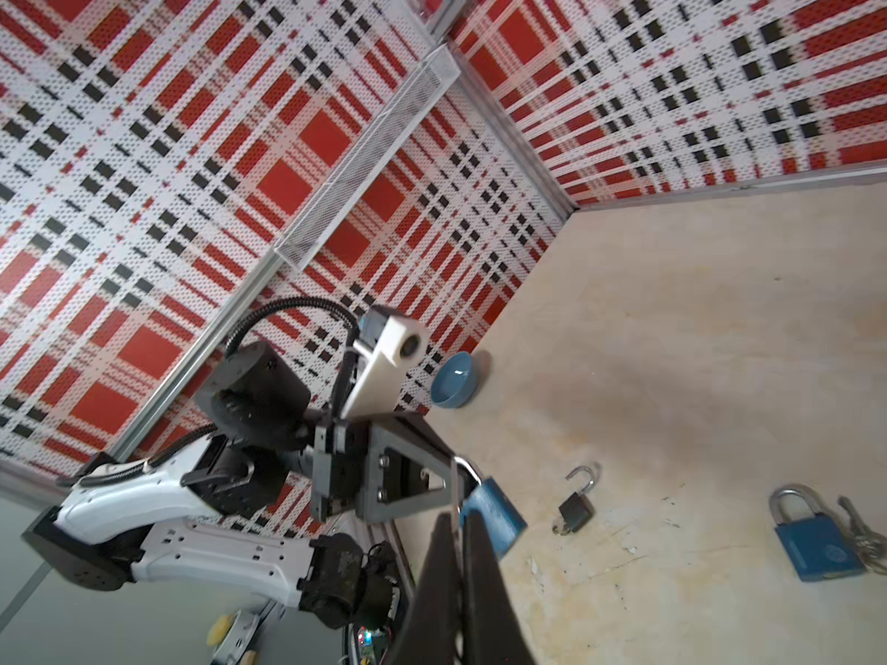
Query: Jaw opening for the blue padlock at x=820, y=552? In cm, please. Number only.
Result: 4
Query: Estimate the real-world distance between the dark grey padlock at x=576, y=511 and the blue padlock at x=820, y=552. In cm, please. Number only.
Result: 20
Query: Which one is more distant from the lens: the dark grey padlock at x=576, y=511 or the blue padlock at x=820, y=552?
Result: dark grey padlock
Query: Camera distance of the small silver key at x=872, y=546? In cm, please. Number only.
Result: 26
